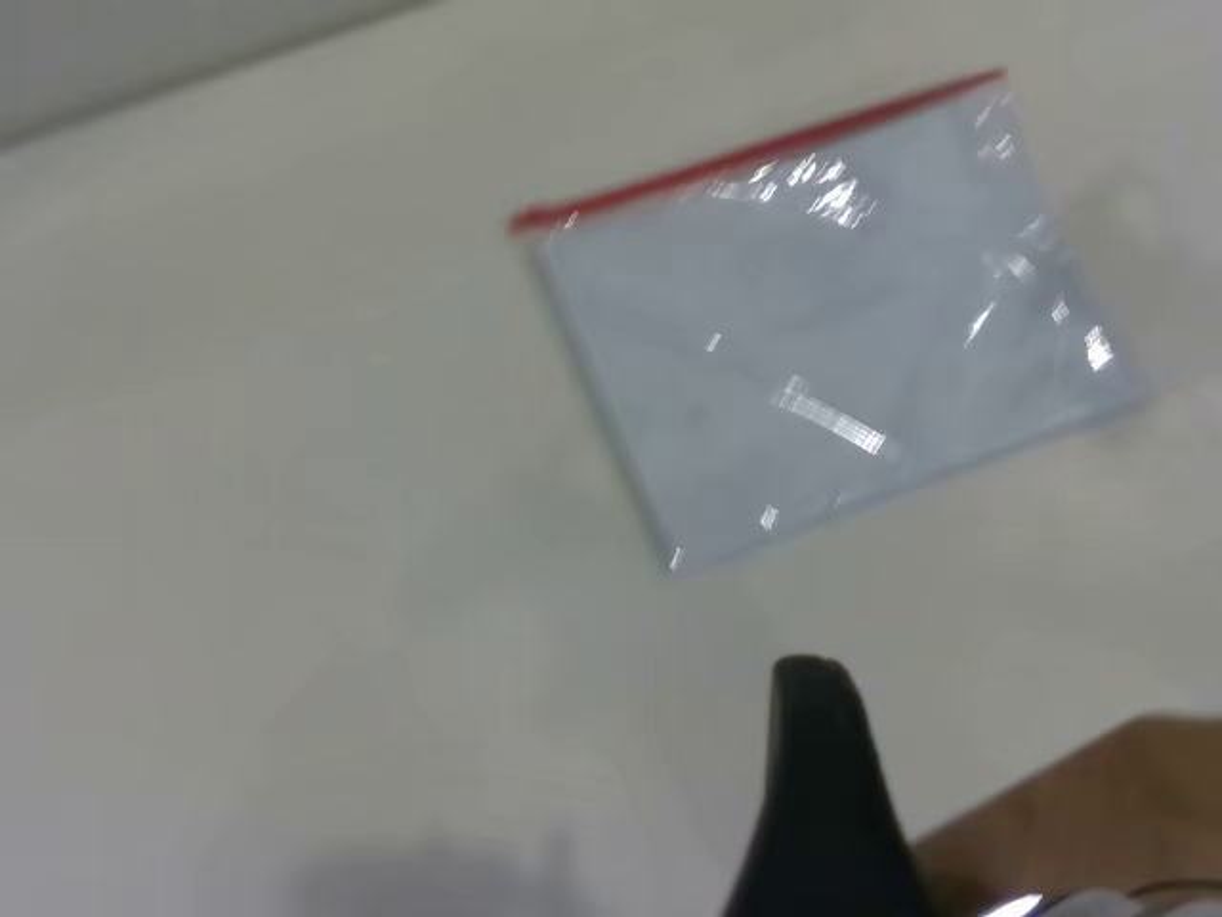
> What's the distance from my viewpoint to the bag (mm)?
roughly 550 millimeters
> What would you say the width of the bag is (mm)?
roughly 248 millimeters
